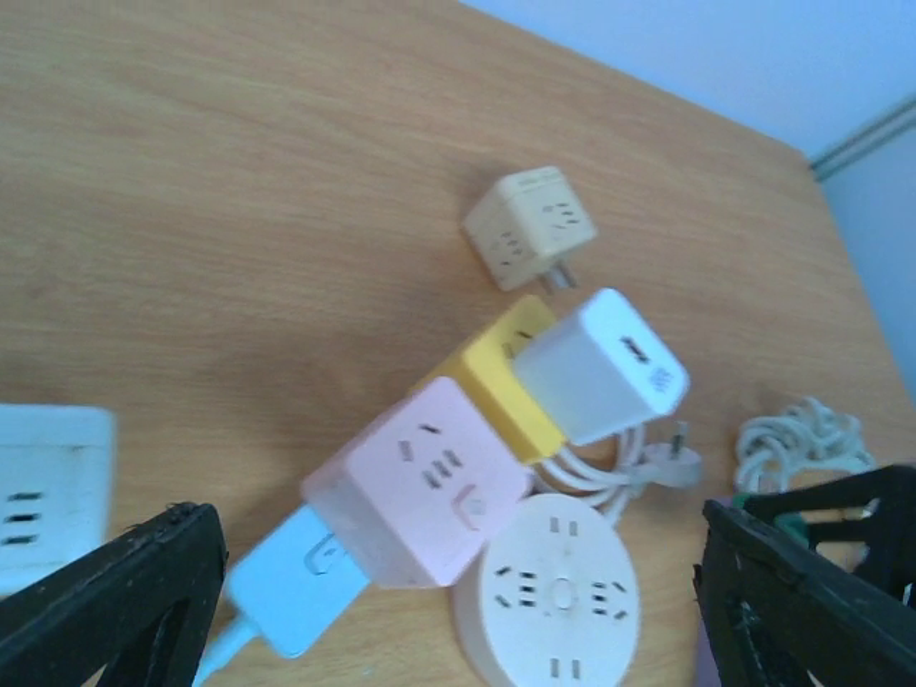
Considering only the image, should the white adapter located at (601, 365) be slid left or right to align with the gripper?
Left
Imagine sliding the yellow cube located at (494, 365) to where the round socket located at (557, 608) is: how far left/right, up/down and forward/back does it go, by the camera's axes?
Right by 34mm; down by 122mm; forward by 34mm
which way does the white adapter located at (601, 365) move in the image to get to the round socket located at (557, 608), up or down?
Down
